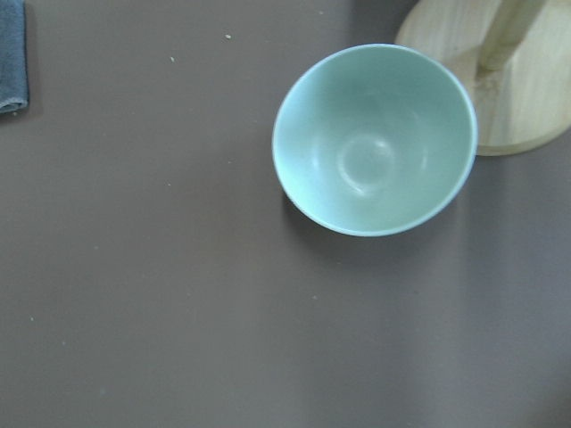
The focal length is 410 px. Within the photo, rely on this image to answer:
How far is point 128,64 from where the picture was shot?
0.395m

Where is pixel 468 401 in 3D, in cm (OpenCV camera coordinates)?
(13.1, 13.7, 29.7)

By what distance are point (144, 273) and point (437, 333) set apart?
0.249 metres

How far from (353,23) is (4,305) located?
16.40 inches

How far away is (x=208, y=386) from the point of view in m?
0.342

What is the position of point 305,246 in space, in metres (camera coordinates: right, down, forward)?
(0.015, 0.028, 0.336)

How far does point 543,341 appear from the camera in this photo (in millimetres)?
290

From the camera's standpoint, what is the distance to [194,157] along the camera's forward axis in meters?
0.368

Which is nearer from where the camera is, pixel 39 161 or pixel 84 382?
pixel 84 382

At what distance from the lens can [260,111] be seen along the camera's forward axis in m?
0.358

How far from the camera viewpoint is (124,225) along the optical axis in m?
0.377

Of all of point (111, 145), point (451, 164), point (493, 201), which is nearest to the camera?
point (451, 164)

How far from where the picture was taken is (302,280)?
334 millimetres

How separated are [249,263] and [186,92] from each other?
0.549 feet

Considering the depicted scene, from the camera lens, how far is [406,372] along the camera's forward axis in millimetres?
309

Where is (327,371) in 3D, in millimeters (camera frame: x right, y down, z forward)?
(32, 124, 322)

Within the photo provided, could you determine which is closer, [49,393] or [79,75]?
[49,393]

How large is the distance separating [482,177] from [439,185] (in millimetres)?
54

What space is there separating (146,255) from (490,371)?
0.291m

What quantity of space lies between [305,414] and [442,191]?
0.199m

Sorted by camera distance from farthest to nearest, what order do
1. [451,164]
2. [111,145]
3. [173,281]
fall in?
[111,145] > [173,281] > [451,164]

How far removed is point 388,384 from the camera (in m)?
0.311

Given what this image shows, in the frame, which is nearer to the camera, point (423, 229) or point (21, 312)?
point (423, 229)
